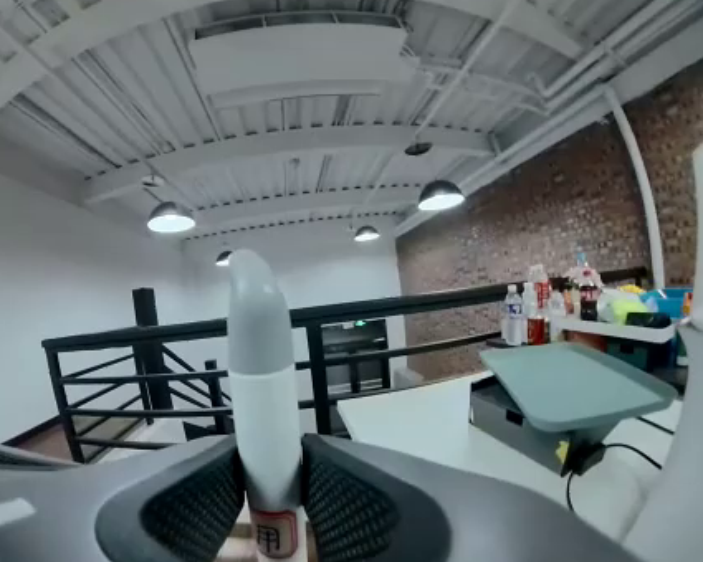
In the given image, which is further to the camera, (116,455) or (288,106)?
(288,106)

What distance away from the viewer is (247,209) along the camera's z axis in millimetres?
4261

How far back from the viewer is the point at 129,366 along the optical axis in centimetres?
236.9

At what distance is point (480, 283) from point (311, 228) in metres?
3.720

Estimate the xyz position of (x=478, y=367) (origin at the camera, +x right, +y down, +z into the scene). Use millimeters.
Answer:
(2125, 1333, 3920)

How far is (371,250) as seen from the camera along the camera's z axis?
6.204m

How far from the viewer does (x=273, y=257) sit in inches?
219.07

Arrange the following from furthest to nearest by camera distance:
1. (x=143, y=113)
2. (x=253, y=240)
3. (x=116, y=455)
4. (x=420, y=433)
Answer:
(x=253, y=240) > (x=143, y=113) > (x=116, y=455) > (x=420, y=433)

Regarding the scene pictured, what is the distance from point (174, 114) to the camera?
6.032ft

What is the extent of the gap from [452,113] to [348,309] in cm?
313.1

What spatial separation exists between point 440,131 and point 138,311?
4018mm

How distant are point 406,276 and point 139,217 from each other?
590.1cm

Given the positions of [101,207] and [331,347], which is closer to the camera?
[101,207]

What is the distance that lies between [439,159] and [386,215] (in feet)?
8.221

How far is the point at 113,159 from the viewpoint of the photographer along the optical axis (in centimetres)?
196.3

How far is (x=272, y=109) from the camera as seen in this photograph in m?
2.270

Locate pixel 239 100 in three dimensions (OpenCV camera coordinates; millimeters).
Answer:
(-777, -1460, 1628)

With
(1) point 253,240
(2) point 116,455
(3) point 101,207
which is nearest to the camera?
(2) point 116,455

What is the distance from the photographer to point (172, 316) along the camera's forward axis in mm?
4190

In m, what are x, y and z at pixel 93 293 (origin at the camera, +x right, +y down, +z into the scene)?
(-3.238, 0.054, 2.095)

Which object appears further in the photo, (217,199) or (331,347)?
(331,347)

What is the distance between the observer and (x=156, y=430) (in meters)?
1.319

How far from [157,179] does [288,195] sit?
2.665 m
